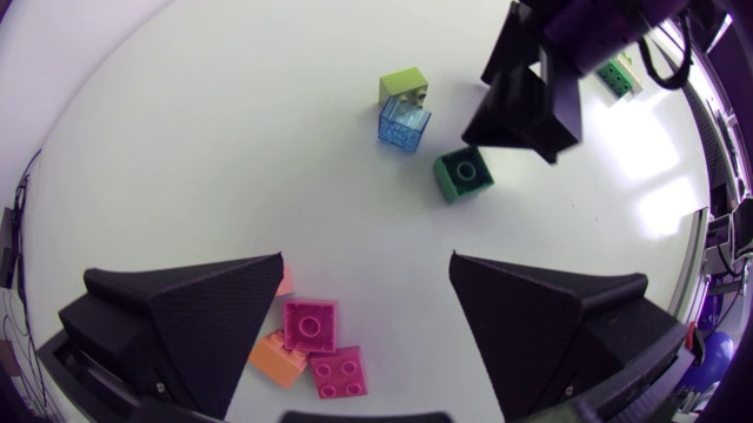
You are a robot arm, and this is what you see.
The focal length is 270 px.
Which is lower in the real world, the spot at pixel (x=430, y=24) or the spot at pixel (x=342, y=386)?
The spot at pixel (x=430, y=24)
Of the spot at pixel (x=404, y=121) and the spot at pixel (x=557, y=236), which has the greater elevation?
The spot at pixel (x=404, y=121)
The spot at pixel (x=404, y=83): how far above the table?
1.3 inches
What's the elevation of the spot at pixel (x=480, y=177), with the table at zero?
0.6 inches
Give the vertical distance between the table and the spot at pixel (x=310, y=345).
0.8 inches
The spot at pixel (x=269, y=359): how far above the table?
1.2 inches
